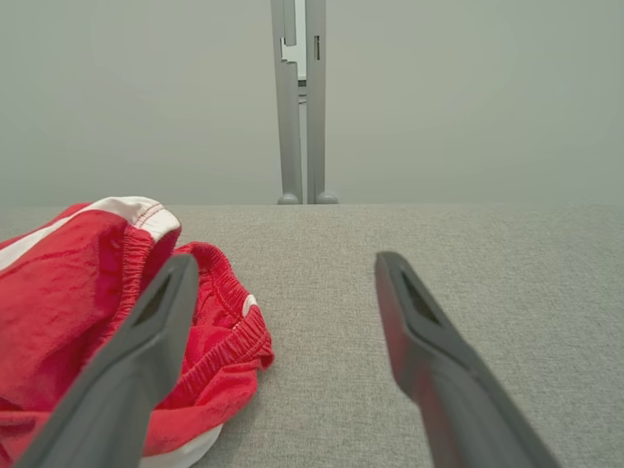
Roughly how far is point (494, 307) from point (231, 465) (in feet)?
0.670

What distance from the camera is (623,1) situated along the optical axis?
26.00 inches

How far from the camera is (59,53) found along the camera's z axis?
0.691 metres

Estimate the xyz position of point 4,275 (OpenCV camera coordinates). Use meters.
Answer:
(-0.150, 0.020, 0.204)

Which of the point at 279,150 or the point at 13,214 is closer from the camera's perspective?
the point at 13,214

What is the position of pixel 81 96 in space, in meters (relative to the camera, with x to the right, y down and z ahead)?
(-0.394, -0.235, 0.724)

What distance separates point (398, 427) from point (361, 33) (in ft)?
1.991

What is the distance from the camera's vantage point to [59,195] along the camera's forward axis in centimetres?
81.0

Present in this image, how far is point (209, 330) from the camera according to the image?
25.7 centimetres

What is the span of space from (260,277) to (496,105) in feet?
1.848

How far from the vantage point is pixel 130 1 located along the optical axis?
2.152ft

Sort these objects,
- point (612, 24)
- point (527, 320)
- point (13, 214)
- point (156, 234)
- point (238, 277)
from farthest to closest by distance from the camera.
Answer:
point (612, 24), point (13, 214), point (238, 277), point (527, 320), point (156, 234)

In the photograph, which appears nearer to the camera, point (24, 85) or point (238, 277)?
point (238, 277)

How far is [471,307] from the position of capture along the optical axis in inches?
12.52

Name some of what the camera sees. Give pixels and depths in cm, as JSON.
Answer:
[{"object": "grey table", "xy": [550, 314], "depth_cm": 31.4}]

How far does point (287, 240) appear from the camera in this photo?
39.9cm

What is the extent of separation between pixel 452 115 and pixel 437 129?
3.0 cm

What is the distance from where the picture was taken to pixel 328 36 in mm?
688
